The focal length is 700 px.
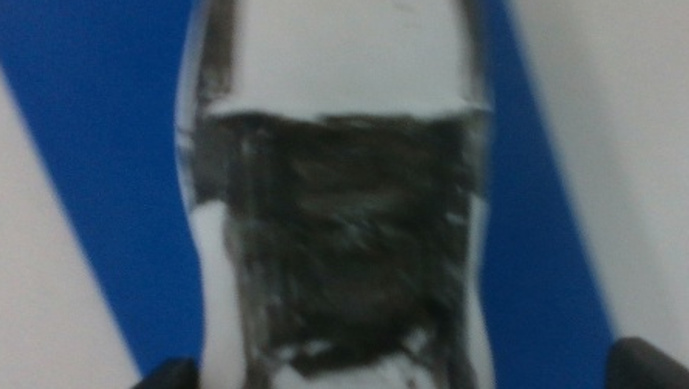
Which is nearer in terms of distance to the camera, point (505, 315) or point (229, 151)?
point (229, 151)

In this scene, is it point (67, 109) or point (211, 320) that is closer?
point (211, 320)

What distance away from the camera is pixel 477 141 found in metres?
0.16

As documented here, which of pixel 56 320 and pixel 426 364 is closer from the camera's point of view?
pixel 426 364

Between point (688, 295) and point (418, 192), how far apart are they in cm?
11.3

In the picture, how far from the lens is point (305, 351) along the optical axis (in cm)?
9.1

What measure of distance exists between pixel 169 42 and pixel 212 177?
0.06 metres

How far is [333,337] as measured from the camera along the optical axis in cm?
9.1

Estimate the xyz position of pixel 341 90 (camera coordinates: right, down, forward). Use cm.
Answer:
(0.0, -1.4, 9.7)

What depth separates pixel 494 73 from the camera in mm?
159

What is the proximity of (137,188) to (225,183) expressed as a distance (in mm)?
65

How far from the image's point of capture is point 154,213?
6.13 inches

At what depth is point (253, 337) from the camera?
0.09 metres

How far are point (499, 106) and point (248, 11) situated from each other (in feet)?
0.26

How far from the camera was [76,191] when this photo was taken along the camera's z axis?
0.505 ft

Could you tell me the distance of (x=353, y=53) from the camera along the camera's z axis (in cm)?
9.8

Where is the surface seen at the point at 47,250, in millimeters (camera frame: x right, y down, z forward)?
(-64, 12, 156)

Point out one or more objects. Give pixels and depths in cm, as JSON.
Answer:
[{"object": "shoe", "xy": [338, 222], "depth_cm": 9.4}, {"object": "mat", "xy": [81, 127], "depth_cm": 15.2}]
